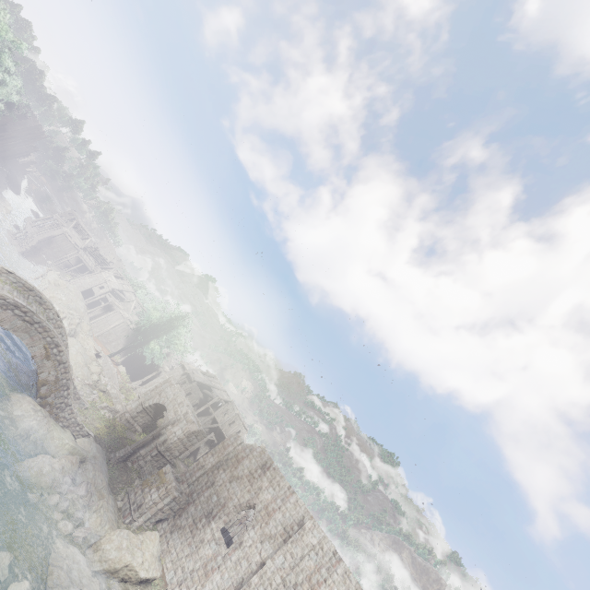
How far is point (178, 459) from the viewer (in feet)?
118

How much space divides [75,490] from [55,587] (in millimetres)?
5959

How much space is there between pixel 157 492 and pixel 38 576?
8.36 m

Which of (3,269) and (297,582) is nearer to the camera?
(297,582)

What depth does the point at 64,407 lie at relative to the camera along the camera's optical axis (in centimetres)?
2147

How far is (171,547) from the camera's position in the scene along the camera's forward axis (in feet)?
68.5

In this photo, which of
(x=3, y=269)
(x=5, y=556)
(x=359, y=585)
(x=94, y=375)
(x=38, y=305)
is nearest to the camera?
(x=5, y=556)

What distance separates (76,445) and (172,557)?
33.6 ft

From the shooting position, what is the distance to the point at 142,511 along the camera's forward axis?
2081 centimetres

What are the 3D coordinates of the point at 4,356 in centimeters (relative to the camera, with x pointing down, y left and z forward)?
(469, 2226, 2258)

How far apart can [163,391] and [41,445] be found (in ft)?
41.6

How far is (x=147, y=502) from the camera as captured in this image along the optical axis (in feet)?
69.3

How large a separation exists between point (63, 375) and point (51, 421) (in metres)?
3.36

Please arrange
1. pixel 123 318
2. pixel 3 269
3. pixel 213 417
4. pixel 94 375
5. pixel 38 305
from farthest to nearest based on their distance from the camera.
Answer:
pixel 123 318
pixel 213 417
pixel 94 375
pixel 38 305
pixel 3 269

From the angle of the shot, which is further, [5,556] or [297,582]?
[297,582]

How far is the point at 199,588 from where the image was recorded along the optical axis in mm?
18719

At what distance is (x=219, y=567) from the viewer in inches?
764

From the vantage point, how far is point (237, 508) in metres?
22.1

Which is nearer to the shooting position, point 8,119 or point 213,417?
point 213,417

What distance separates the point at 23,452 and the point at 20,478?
6.69ft

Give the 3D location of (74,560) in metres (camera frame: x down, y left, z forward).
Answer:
(13.69, 11.37, 15.19)

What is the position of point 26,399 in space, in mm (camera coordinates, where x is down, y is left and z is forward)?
(6911, 17749, 19484)

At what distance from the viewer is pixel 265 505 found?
71.4 ft
